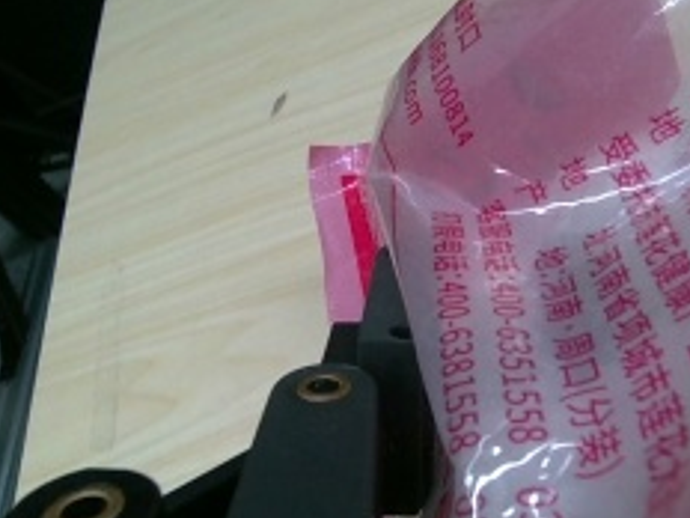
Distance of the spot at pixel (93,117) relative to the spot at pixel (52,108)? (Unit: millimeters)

Approx. 1098 mm

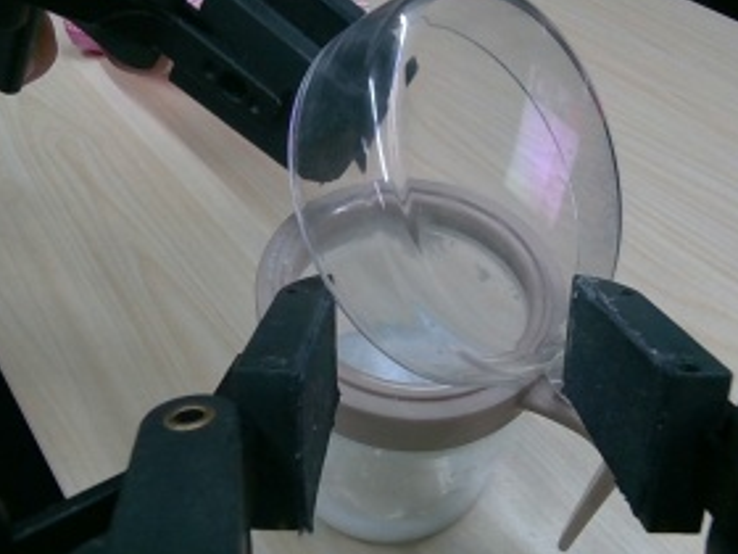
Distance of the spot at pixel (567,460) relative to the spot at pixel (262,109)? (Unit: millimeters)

Approx. 173 mm

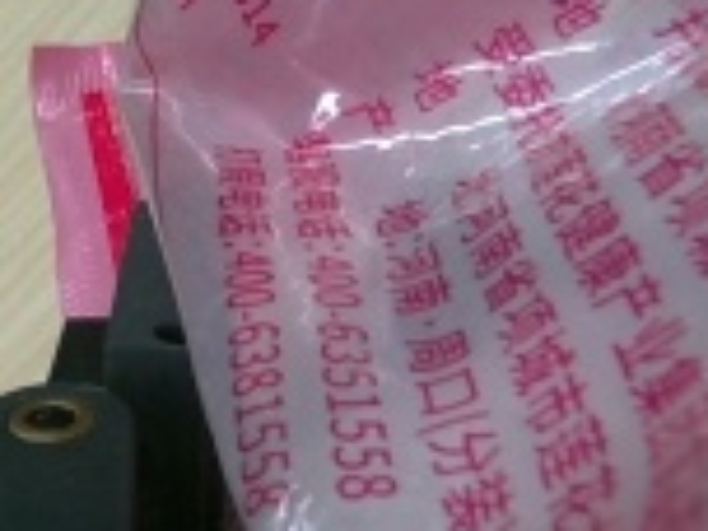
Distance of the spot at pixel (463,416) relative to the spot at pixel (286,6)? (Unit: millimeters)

Approx. 46 mm

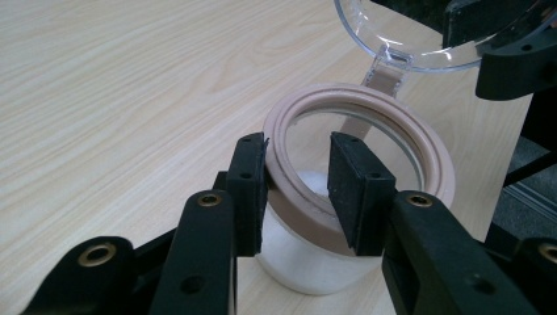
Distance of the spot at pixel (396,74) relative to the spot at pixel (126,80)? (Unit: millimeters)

Approx. 225 mm

